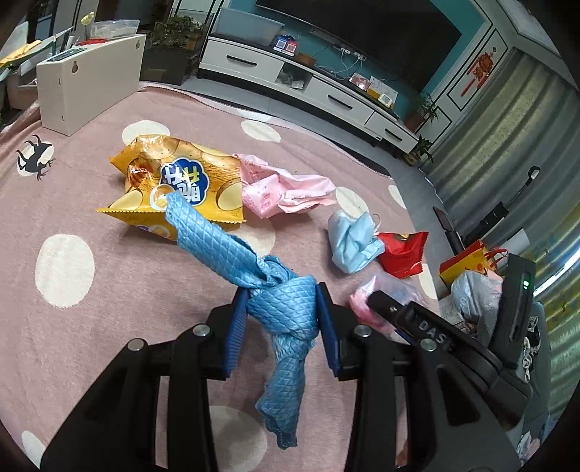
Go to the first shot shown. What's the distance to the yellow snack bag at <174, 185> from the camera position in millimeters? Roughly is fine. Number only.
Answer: 155
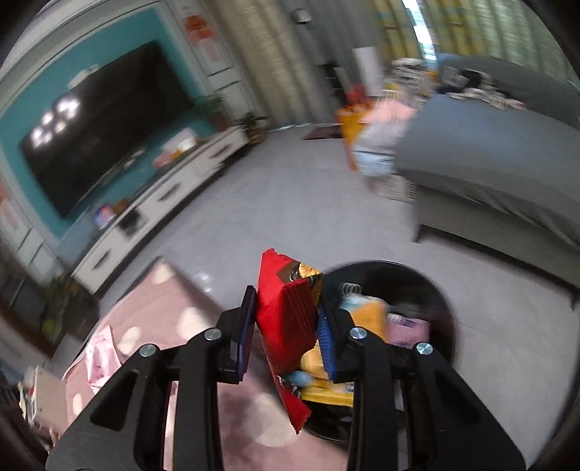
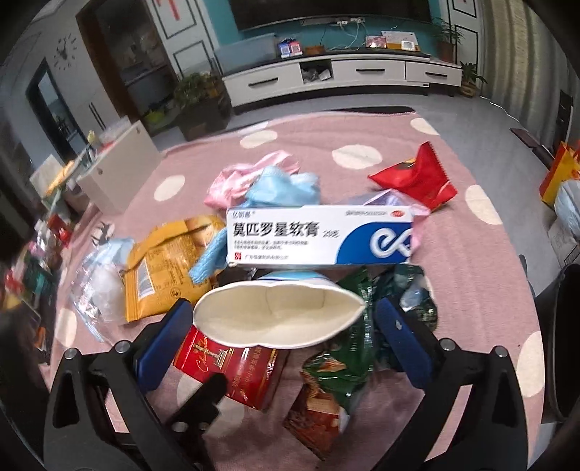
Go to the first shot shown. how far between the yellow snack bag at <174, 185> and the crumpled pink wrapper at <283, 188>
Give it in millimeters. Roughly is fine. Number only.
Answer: 98
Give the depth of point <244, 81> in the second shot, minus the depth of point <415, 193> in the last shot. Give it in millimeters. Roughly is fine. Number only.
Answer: 1859
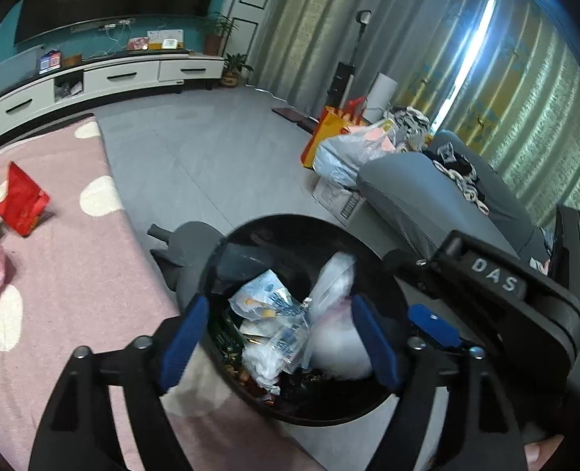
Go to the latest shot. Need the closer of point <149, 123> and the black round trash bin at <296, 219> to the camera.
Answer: black round trash bin at <296, 219>
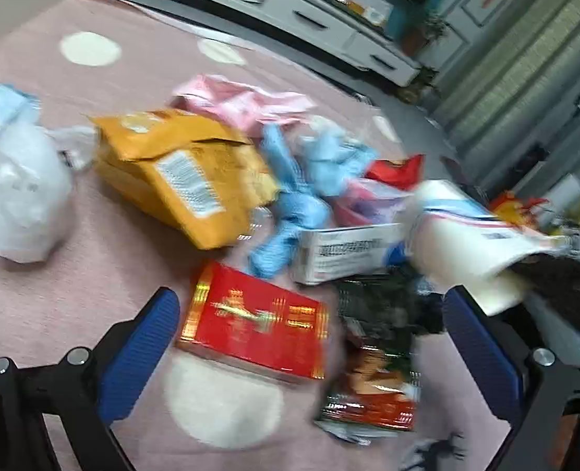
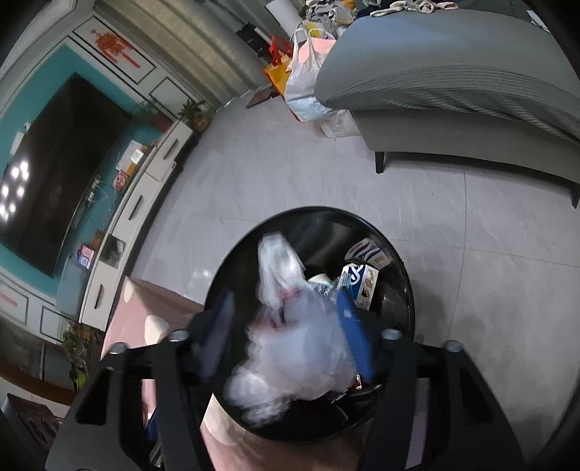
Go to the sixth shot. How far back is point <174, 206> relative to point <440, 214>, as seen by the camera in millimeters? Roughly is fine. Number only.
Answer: 1025
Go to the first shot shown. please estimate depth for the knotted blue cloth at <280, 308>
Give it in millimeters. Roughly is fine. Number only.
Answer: 97
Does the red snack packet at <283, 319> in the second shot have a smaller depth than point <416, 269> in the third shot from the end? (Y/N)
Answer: Y
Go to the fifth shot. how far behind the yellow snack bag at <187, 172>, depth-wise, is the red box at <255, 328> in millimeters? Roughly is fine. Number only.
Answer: 30
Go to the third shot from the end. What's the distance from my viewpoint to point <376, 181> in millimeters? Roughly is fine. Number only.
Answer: 589
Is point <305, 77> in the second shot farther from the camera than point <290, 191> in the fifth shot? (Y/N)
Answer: Y
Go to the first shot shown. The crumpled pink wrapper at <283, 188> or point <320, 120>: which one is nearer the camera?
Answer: crumpled pink wrapper at <283, 188>
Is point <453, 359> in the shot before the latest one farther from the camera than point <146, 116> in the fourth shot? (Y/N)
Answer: N
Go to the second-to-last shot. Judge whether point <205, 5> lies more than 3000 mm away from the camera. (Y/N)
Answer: N
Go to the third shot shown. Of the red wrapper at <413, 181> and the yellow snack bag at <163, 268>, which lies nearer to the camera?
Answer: yellow snack bag
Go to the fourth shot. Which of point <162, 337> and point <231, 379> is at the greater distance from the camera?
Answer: point <231, 379>
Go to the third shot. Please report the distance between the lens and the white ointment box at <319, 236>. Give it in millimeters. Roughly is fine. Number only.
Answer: 146
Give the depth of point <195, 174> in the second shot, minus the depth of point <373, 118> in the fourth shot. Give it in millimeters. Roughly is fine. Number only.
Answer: 430
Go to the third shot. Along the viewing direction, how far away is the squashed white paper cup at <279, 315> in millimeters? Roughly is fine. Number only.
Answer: 115
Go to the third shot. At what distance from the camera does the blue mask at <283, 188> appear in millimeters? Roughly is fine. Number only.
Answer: 183
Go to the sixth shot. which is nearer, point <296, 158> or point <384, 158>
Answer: point <384, 158>
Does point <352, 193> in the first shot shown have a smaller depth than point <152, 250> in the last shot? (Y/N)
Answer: Y
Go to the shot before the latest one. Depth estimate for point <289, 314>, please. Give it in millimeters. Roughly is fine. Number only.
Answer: 197
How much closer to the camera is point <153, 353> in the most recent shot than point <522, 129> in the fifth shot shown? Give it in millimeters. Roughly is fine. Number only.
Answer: 1703
